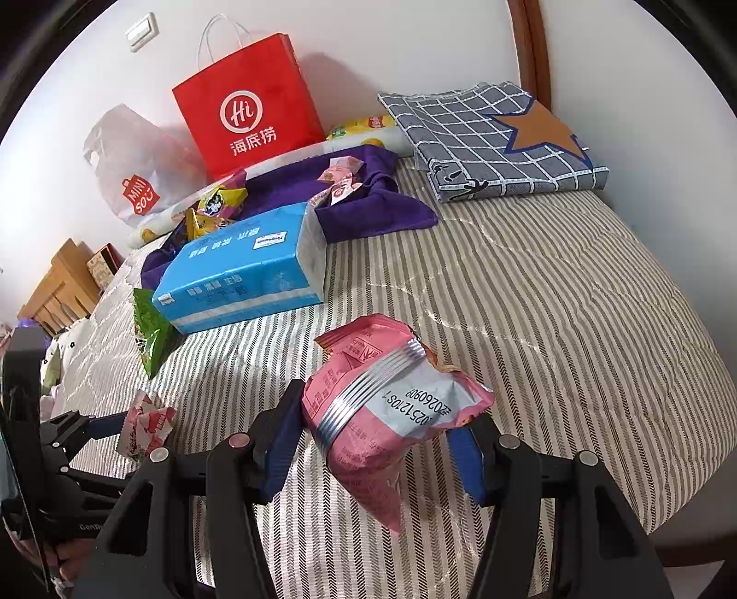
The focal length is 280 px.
**Which is at a greater distance from the camera, the folded checked blanket at (498, 138) or the pink snack bag at (382, 406)?**
folded checked blanket

**Which is at a greater distance from the camera, point (368, 439) or point (313, 83)?**
point (313, 83)

**Which is at a greater distance from the camera, point (578, 127) or point (465, 184)?**
point (578, 127)

**Which is at a greater distance from the camera, point (504, 227) or point (529, 120)?**
point (529, 120)

